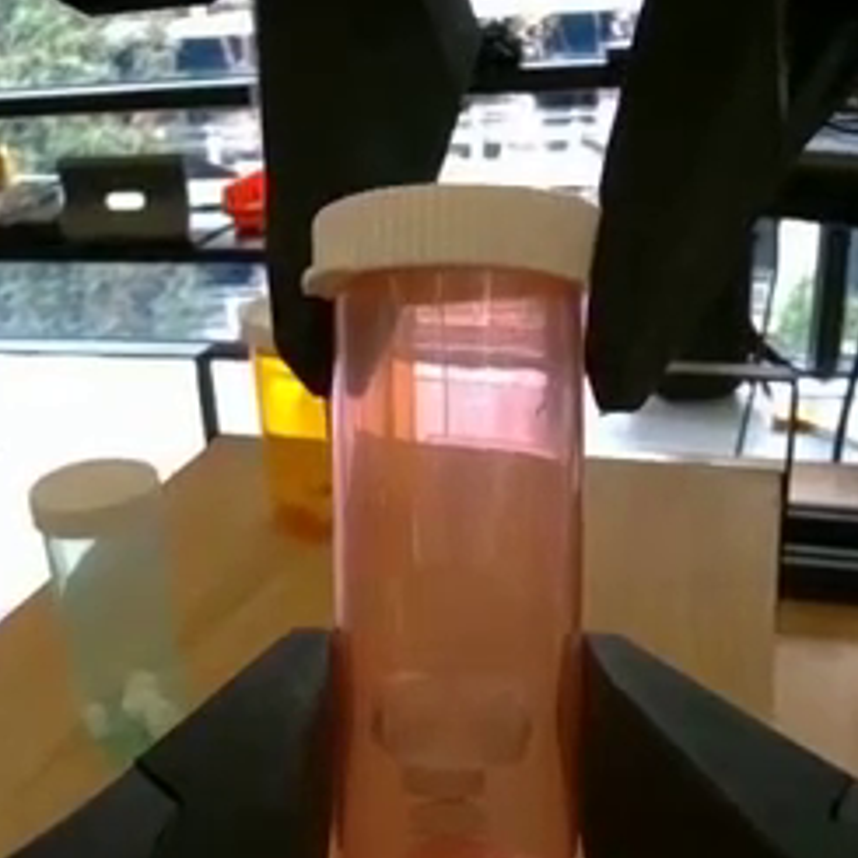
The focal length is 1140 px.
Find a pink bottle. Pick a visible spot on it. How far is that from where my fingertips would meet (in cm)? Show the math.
Where the fingertips would meet: at (463, 688), depth ≈ 11.0 cm
Pink bottle: at (453, 264), depth ≈ 9.7 cm
Ahead = object depth − fingertip depth = 9.7 − 11.0 = -1.3 cm
Right of the fingertips ≈ -0.2 cm
Down from the fingertips ≈ -3.8 cm
Total distance = √(ahead² + right² + down²) = √((-1.3)² + (-0.2)² + (-3.8)²) = 4.0 cm
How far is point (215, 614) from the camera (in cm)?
31.2
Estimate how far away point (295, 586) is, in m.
0.33
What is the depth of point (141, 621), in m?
0.24
